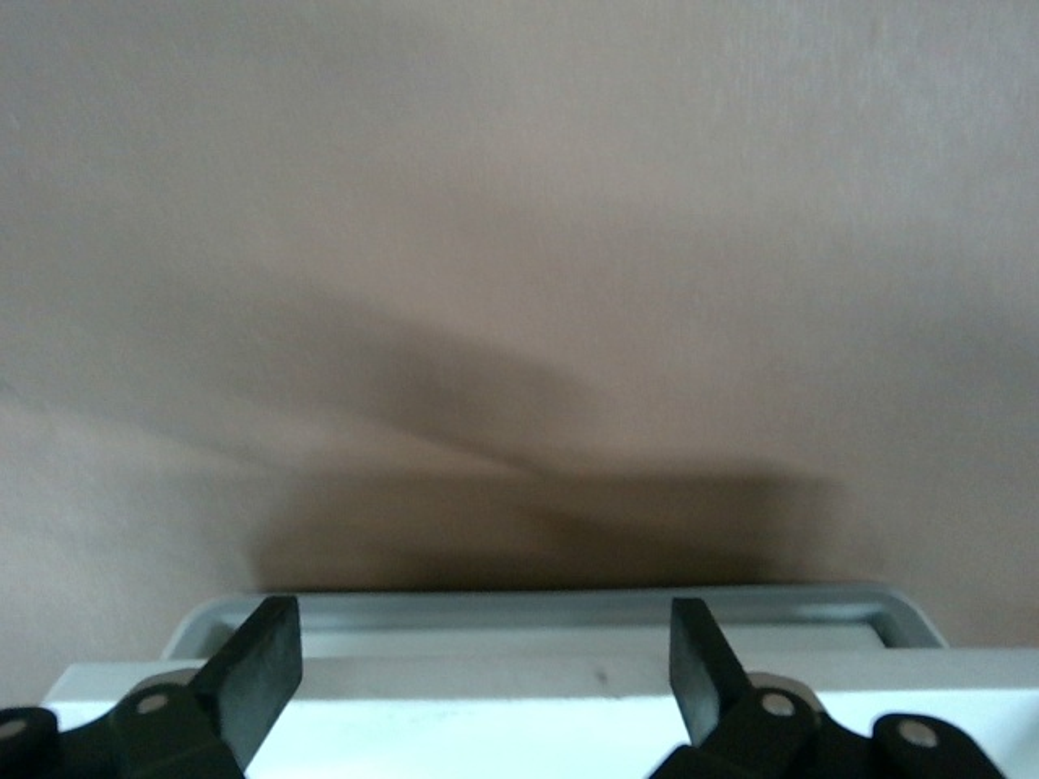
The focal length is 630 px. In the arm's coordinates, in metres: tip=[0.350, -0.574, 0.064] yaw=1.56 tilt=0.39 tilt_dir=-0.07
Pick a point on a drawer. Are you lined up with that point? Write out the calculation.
Drawer: at (554, 612)
Where the gripper would land: (500, 473)
Offset right in the image ≈ 0.021 m
Offset up in the image ≈ -0.058 m
Image right, in the arm's axes = (cos(yaw), sin(yaw)) = (cos(1.56), sin(1.56)) = (0.011, 1.000)
Image up, in the arm's axes = (-sin(yaw), cos(yaw)) = (-1.000, 0.011)
Move = offset right × image right + offset up × image up = 0.021 × (0.011, 1.000) + (-0.058) × (-1.000, 0.011) = (0.058, 0.020) m
New position = tip + move = (0.350, -0.574) + (0.058, 0.020) = (0.408, -0.554) m
Length of the move = √(0.058² + 0.020²) = 0.061 m
Lined up (within 0.02 m)? 0.061 ≥ 0.02, so no
